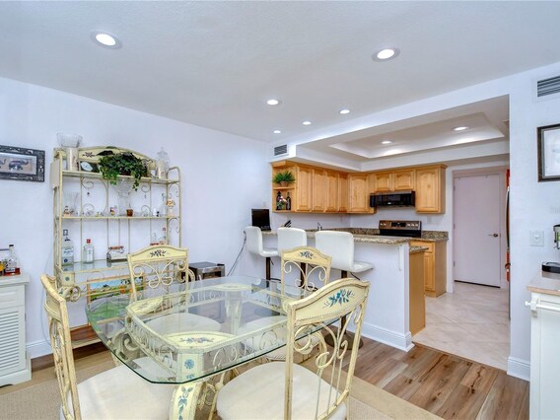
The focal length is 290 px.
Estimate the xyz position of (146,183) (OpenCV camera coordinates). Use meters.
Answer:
(-1.57, -0.31, 3.29)

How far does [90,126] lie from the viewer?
9.54 ft

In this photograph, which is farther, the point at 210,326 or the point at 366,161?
the point at 366,161

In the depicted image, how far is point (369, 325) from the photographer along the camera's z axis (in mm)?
3223

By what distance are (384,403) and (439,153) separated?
4.27 m

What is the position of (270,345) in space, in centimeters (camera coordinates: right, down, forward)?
(-5, 70, 147)

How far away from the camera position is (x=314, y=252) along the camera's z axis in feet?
8.12

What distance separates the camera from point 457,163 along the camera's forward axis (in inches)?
202

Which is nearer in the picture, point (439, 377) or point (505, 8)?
point (505, 8)

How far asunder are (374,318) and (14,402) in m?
3.16

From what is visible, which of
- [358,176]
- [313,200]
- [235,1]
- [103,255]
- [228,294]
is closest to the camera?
[235,1]

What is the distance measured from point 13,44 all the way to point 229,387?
267 cm

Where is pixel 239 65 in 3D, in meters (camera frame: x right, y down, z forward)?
(-0.33, -1.14, 2.26)

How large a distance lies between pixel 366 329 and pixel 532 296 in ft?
6.01

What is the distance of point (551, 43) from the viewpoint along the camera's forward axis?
206cm

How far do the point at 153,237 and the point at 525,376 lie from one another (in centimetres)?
374

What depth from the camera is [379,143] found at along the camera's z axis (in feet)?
16.3

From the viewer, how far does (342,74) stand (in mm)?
2425

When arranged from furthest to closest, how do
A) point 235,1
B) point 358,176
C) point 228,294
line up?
point 358,176 > point 228,294 > point 235,1

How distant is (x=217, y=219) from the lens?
4.02 m

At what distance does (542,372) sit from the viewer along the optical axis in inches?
65.1

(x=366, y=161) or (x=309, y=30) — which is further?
(x=366, y=161)

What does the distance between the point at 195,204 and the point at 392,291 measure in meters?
2.58
